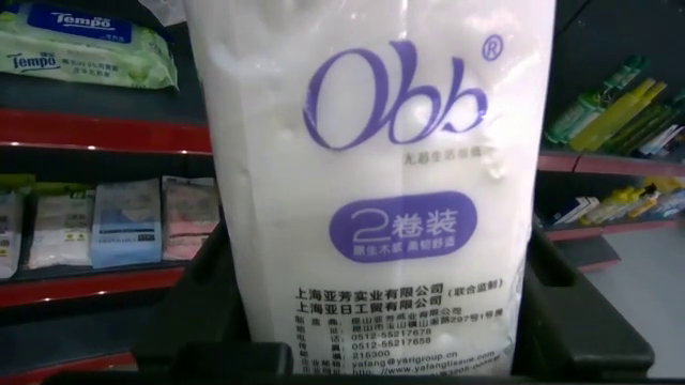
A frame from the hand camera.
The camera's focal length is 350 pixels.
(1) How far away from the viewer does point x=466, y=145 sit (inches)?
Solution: 2.4 in, roughly.
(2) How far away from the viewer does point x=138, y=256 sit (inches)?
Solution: 27.1 in, roughly.
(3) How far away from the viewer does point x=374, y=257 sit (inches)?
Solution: 2.6 in, roughly.
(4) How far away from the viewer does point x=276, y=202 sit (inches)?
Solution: 2.5 in, roughly.
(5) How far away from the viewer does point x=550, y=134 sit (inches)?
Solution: 35.1 in, roughly.
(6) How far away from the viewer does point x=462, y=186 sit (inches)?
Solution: 2.5 in, roughly.
